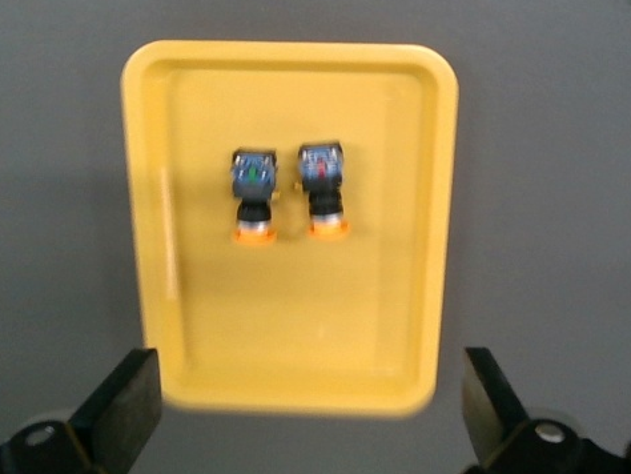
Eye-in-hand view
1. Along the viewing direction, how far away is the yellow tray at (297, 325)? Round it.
49 centimeters
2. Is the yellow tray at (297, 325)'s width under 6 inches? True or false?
false
